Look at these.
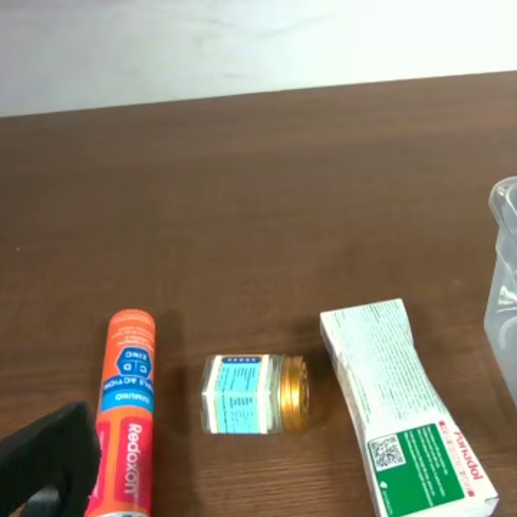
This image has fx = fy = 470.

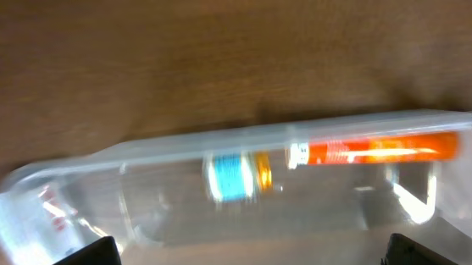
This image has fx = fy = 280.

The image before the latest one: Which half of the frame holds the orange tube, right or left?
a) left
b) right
a) left
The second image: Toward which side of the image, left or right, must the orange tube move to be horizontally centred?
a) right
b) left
b) left
